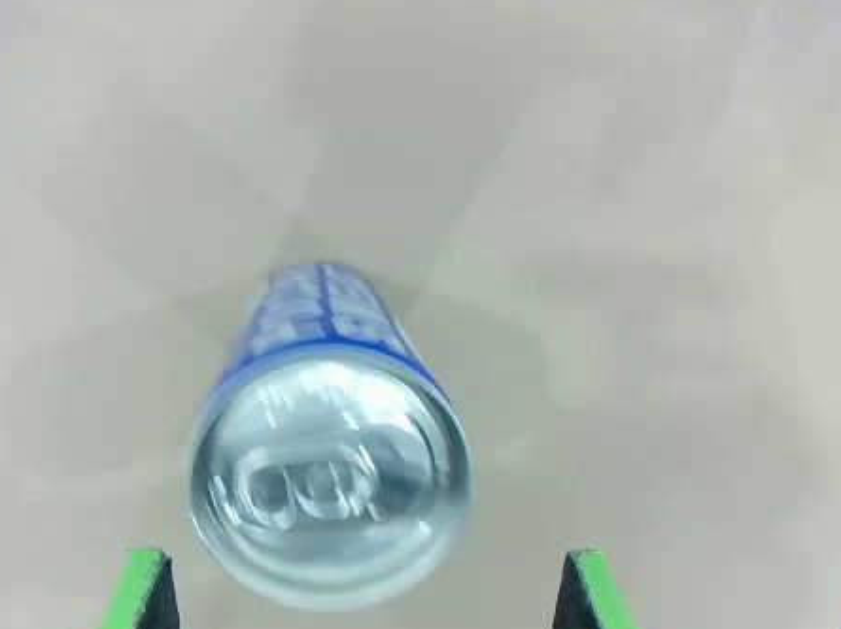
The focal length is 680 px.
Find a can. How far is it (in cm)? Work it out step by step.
Position in the image: (329, 459)
Edges: (216, 384), (465, 512)
Size in the image = √((465 - 216)² + (512 - 384)²) = 280 px
Actual size ≈ 5.1 cm
Distance from the camera = focal length × actual size / size in the image = 680 × 5.1 / 280 = 12.4 cm
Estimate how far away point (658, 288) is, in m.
0.249
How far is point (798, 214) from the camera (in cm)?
24.5
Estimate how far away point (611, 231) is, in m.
0.240
